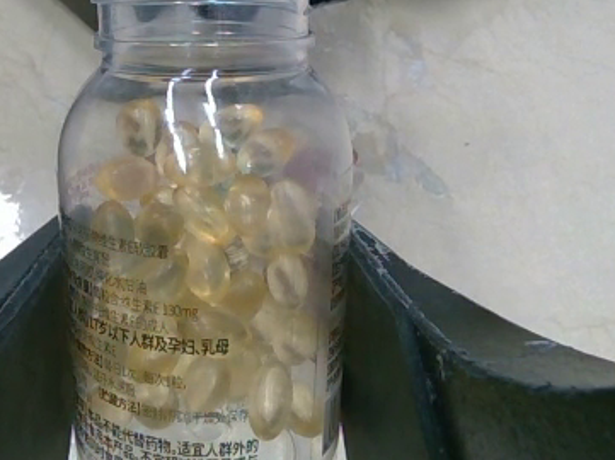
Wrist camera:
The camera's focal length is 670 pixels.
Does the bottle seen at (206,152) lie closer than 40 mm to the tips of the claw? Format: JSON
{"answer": false}
